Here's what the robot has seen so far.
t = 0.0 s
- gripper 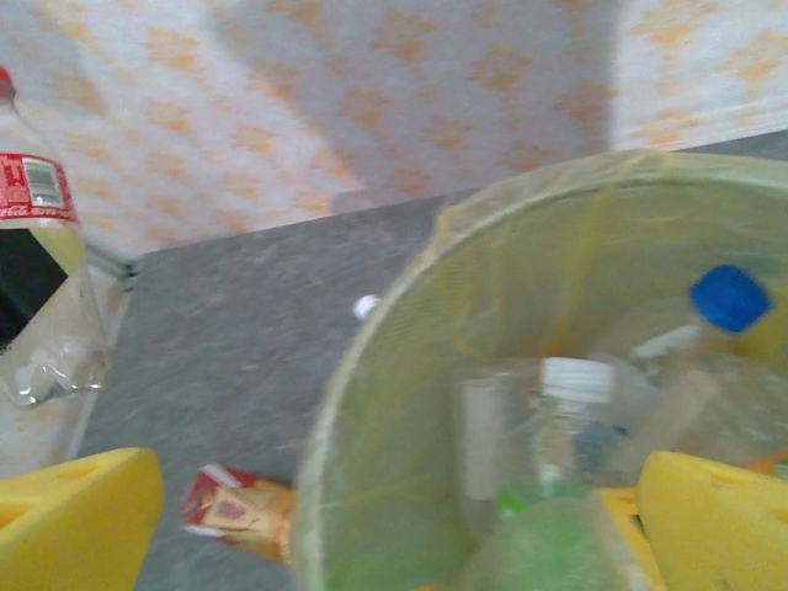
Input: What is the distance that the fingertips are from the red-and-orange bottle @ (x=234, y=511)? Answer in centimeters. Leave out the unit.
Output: 44.2
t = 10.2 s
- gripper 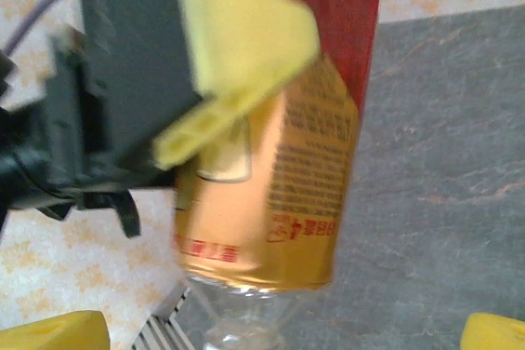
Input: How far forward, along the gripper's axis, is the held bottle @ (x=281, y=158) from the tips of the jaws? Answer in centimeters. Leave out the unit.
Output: 4.0
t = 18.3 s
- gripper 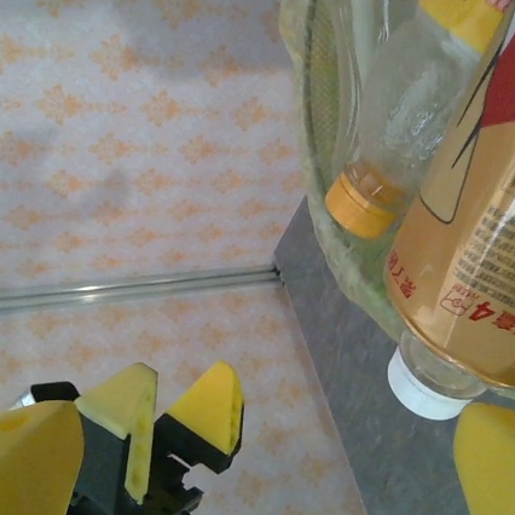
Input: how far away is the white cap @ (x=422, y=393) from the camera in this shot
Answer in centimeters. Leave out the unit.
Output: 15.9
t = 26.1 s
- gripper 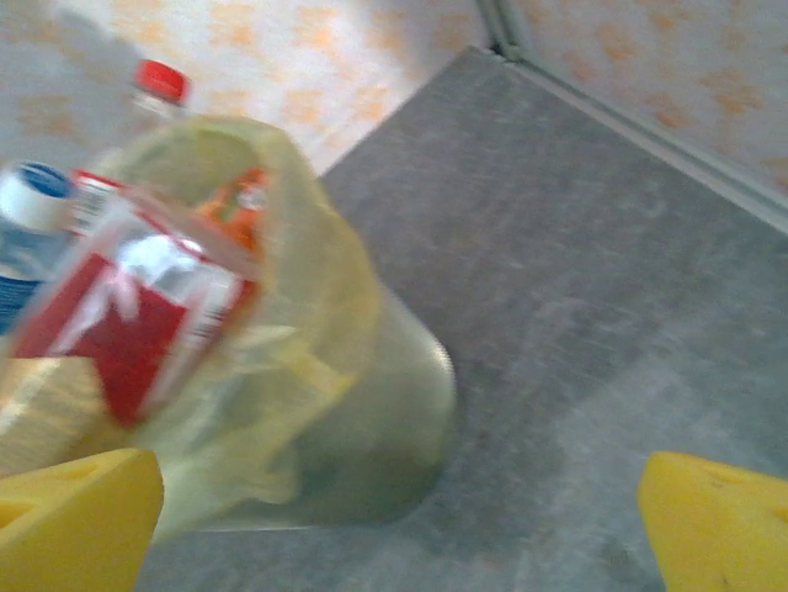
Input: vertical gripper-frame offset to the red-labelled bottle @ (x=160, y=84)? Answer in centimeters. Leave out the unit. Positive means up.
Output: +5.8
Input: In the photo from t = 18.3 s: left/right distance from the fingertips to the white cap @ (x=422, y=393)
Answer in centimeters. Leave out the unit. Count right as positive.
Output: +5.2
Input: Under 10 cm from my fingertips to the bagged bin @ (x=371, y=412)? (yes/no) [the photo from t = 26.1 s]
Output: No
